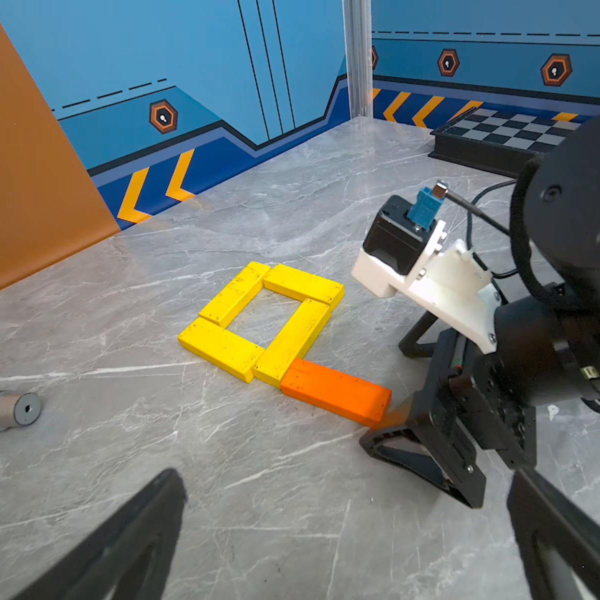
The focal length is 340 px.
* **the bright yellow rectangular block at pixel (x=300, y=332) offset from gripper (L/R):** left: 4.6 cm
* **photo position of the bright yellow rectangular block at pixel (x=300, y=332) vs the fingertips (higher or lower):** higher
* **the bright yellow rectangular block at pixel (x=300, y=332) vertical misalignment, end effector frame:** down: 8.9 cm
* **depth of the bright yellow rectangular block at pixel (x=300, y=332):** 32.3 cm
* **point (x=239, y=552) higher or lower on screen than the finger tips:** lower
